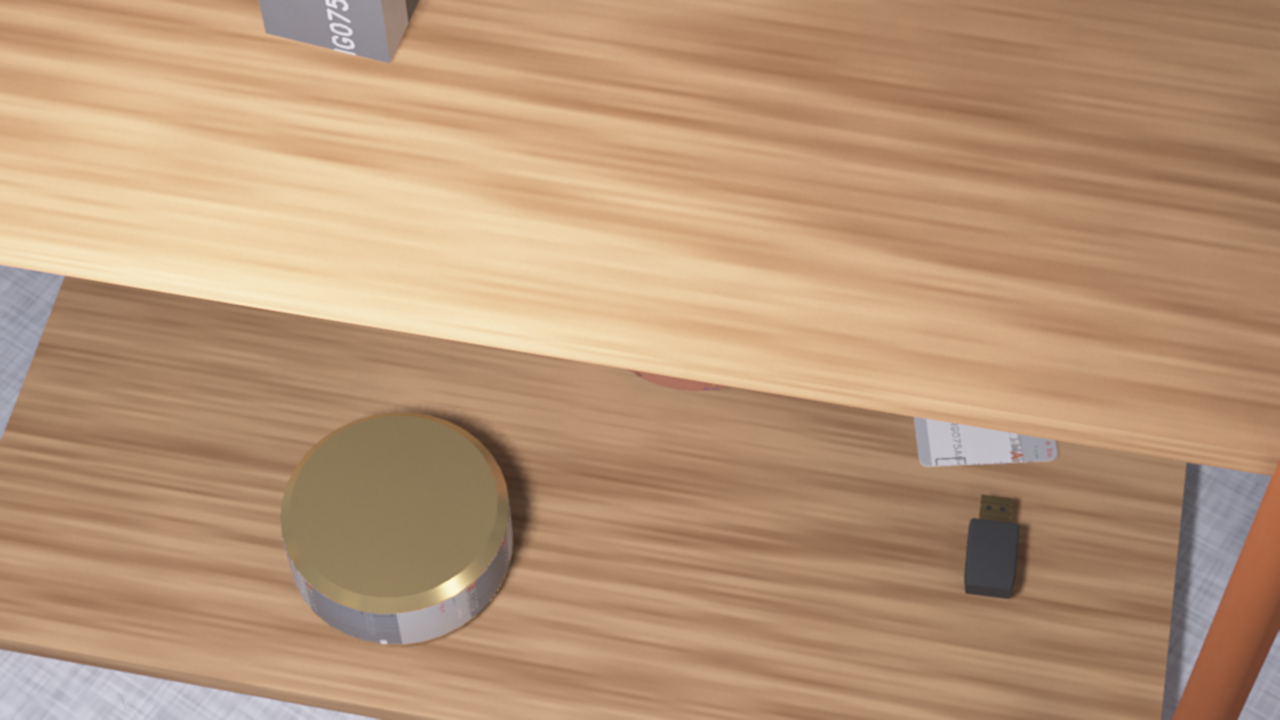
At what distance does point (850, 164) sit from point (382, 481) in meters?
0.289

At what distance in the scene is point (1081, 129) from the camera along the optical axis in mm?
728

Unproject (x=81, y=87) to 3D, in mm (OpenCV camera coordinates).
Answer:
(-163, -79, 739)

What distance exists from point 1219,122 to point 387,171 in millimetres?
239

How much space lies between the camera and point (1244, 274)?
70.1 centimetres

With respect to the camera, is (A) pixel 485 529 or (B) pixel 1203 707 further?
(A) pixel 485 529

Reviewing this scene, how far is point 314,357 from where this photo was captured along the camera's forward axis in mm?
1014

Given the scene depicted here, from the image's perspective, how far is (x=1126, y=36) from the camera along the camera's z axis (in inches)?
29.38

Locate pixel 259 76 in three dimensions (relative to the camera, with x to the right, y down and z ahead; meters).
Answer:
(-0.111, -0.083, 0.741)

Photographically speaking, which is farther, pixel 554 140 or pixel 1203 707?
pixel 1203 707

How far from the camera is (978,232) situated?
70.9 cm

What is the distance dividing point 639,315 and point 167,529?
1.118ft

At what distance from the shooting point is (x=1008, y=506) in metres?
0.968

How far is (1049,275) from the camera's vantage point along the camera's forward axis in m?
0.701

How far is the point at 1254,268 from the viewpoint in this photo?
2.302ft

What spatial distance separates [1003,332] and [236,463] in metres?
0.396

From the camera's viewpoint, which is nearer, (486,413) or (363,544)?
(363,544)
